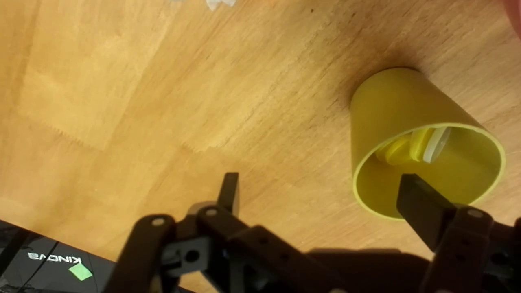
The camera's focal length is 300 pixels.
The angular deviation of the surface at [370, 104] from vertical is 8°.
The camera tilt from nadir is 41°.
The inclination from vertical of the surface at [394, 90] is 9°.
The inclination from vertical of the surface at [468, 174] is 16°.
